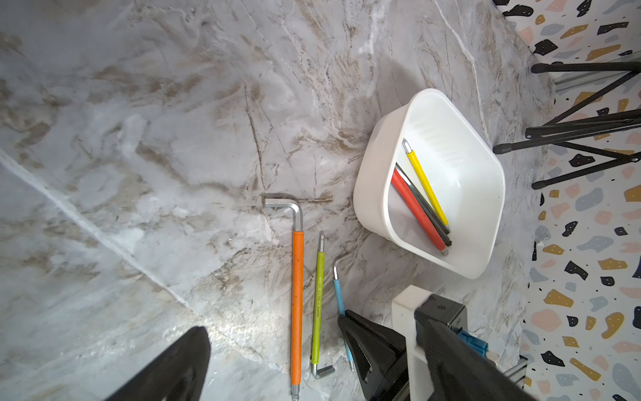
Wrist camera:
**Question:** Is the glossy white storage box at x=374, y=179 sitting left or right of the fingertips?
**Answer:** Right, as far as I can tell.

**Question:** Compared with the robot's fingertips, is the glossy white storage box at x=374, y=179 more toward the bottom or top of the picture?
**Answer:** The glossy white storage box at x=374, y=179 is closer to the top edge than the robot's fingertips.

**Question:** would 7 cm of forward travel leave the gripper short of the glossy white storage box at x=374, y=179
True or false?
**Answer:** True

